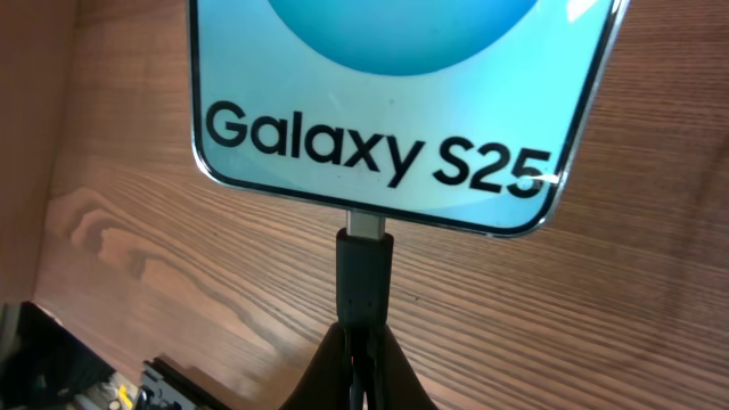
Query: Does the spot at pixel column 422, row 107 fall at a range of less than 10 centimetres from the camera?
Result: yes
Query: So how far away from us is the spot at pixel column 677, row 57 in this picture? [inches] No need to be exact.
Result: 9 inches
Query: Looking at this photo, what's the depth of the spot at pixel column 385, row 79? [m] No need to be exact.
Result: 0.06 metres
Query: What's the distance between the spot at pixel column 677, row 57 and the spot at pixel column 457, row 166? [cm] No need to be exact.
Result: 27 centimetres
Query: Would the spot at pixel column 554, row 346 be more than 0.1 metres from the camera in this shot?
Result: yes
